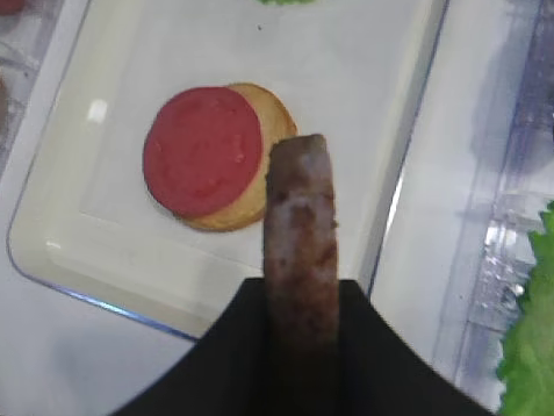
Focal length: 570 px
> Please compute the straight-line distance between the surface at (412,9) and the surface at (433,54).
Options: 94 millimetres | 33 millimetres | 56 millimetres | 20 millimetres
33 millimetres
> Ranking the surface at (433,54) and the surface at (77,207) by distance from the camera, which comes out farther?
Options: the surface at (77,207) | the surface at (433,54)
the surface at (77,207)
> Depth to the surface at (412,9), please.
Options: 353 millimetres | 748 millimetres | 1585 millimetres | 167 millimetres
353 millimetres
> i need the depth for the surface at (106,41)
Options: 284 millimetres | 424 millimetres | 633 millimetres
424 millimetres
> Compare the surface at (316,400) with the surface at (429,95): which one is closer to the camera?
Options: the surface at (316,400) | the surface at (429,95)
the surface at (316,400)
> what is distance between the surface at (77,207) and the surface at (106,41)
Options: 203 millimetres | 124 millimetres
124 millimetres
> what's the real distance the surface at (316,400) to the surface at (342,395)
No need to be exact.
6 millimetres.
